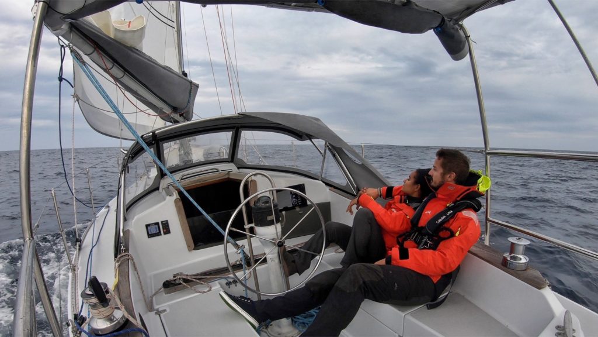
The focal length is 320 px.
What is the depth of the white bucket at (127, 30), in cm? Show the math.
Edges: (140, 15), (140, 49)
Real span: about 29.0 cm
Span in the image = 49 - 15 = 34 px
Depth = focal length * real span / span in the image = 320 * 29.0 / 34 = 272.9 cm
